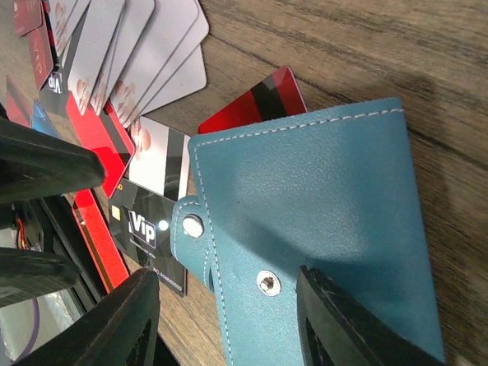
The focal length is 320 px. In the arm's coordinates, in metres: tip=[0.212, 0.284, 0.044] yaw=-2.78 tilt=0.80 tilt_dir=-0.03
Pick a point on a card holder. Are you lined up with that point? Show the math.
Card holder: at (313, 190)
Where the gripper would land if lowered straight down: (257, 272)
Gap right in the image ≈ 0.018 m
Gap up in the image ≈ 0.031 m
Image right, in the arm's axes = (cos(yaw), sin(yaw)) = (cos(-2.78), sin(-2.78)) = (-0.935, -0.354)
Image up, in the arm's axes = (-sin(yaw), cos(yaw)) = (0.354, -0.935)
Move = gap right × image right + gap up × image up = 0.018 × (-0.935, -0.354) + 0.031 × (0.354, -0.935) = (-0.006, -0.035) m
Goal = tip + move = (0.212, 0.284) + (-0.006, -0.035) = (0.206, 0.249) m
Length of the move = √((-0.006)² + (-0.035)²) = 0.036 m
Lined up (within 0.02 m)? 0.036 ≥ 0.02, so no
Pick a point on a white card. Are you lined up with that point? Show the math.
White card: at (106, 5)
Where the gripper would land if lowered straight down: (257, 272)
Gap right in the image ≈ -0.120 m
Gap up in the image ≈ 0.114 m
Image right, in the arm's axes = (cos(yaw), sin(yaw)) = (cos(-2.78), sin(-2.78)) = (-0.935, -0.354)
Image up, in the arm's axes = (-sin(yaw), cos(yaw)) = (0.354, -0.935)
Move = gap right × image right + gap up × image up = -0.120 × (-0.935, -0.354) + 0.114 × (0.354, -0.935) = (0.153, -0.064) m
Goal = tip + move = (0.212, 0.284) + (0.153, -0.064) = (0.365, 0.220) m
Length of the move = √(0.153² + (-0.064)²) = 0.166 m
Lined up (within 0.02 m)? 0.166 ≥ 0.02, so no
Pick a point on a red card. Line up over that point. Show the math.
Red card: at (275, 98)
Where the gripper would land if lowered straight down: (257, 272)
Gap right in the image ≈ -0.008 m (as if seen from straight overhead; perspective puts the point's pixel right of the landing spot)
Gap up in the image ≈ 0.058 m
Image right, in the arm's axes = (cos(yaw), sin(yaw)) = (cos(-2.78), sin(-2.78)) = (-0.935, -0.354)
Image up, in the arm's axes = (-sin(yaw), cos(yaw)) = (0.354, -0.935)
Move = gap right × image right + gap up × image up = -0.008 × (-0.935, -0.354) + 0.058 × (0.354, -0.935) = (0.028, -0.051) m
Goal = tip + move = (0.212, 0.284) + (0.028, -0.051) = (0.240, 0.233) m
Length of the move = √(0.028² + (-0.051)²) = 0.058 m
Lined up already (within 0.02 m)? 0.058 ≥ 0.02, so no
